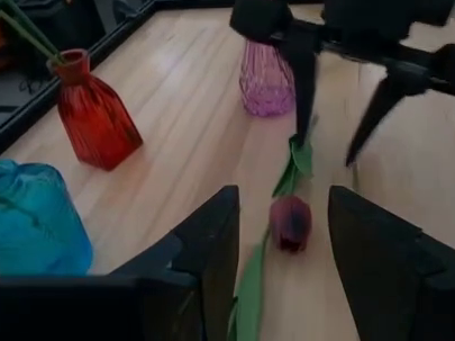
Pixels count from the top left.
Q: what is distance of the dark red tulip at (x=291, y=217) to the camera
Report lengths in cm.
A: 25.9 centimetres
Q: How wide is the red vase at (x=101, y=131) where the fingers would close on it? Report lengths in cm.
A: 5.6 centimetres
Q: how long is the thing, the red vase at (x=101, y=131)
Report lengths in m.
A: 0.107 metres
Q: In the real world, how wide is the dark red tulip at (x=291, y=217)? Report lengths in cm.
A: 3.0 centimetres
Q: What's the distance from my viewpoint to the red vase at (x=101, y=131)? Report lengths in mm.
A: 350 millimetres
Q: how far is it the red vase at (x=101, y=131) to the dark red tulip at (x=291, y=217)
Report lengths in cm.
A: 20.7 centimetres
